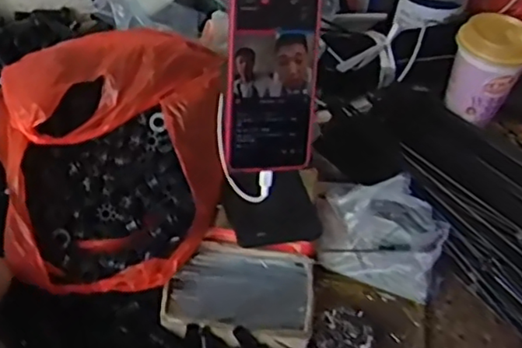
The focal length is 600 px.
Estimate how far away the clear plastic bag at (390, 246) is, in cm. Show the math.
Edge pixels: (319, 237), (448, 236)
Real span ≈ 12.2 cm
Span in pixels = sqrt((448 - 319)^2 + (237 - 236)^2) = 129 px
Distance = focal length * real span / span in pixels = 600 * 12.2 / 129 = 56.7 cm
